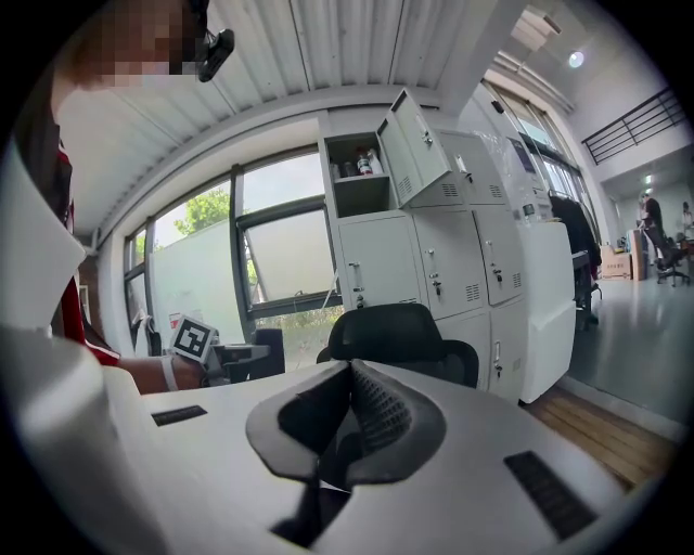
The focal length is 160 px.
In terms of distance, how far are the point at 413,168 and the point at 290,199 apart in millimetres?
1255

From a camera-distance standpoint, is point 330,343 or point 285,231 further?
point 285,231

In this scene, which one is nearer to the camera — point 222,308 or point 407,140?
point 407,140

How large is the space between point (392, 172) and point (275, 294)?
130.3 centimetres

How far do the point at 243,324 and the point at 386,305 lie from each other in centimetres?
134.3

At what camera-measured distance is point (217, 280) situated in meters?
1.36

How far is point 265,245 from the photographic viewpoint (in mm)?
1405

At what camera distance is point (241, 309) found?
1289 millimetres

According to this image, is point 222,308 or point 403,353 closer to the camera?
point 403,353

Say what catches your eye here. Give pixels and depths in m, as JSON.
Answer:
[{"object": "chair", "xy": [397, 332], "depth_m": 0.463}]

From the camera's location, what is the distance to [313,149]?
1.37 metres

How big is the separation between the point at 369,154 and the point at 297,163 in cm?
108.5

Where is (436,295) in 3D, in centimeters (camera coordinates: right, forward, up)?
(33.7, 59.2, -5.6)

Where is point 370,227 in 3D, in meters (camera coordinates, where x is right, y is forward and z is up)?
(0.079, 0.601, 0.204)

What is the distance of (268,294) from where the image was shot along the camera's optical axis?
1411 millimetres

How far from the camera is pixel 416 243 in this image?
596 mm

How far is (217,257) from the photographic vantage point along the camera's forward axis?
136.0cm

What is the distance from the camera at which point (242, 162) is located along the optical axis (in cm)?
132.7
